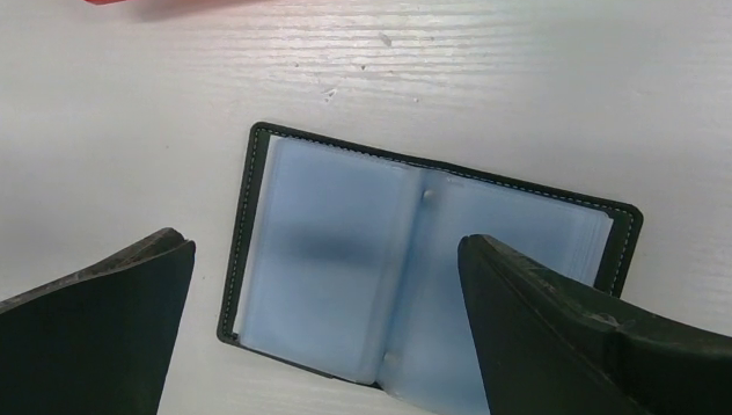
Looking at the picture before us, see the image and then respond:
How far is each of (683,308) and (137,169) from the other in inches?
9.49

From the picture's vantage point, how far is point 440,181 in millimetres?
206

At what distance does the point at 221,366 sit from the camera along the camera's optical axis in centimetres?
24.0

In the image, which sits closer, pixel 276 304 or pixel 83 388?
pixel 83 388

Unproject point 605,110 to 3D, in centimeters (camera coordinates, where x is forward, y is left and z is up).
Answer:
(19.7, -9.2, 3.8)

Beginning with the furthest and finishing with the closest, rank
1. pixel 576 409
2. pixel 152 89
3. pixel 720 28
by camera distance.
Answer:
pixel 152 89 > pixel 720 28 > pixel 576 409

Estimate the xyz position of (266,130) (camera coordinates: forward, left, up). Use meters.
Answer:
(0.216, 0.044, 0.034)

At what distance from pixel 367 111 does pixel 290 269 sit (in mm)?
77

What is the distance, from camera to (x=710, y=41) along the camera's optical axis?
0.188 meters

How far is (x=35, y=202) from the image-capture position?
23.9 centimetres

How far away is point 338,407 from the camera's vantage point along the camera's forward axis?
23.6 cm

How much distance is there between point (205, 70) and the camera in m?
0.216

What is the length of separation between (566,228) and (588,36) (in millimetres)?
74

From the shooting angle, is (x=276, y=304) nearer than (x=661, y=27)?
No

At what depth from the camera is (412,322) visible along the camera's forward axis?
0.212 m

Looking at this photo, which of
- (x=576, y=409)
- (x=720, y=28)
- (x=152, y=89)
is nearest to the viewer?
(x=576, y=409)

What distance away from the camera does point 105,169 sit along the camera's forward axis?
231mm

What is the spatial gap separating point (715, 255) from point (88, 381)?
0.217m

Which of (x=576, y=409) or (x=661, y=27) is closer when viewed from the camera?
(x=576, y=409)

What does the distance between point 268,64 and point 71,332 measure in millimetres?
155

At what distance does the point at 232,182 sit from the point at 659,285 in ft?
0.597

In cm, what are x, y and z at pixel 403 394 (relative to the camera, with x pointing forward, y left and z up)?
(21.6, -1.6, -7.9)

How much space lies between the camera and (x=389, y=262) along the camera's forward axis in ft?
0.698
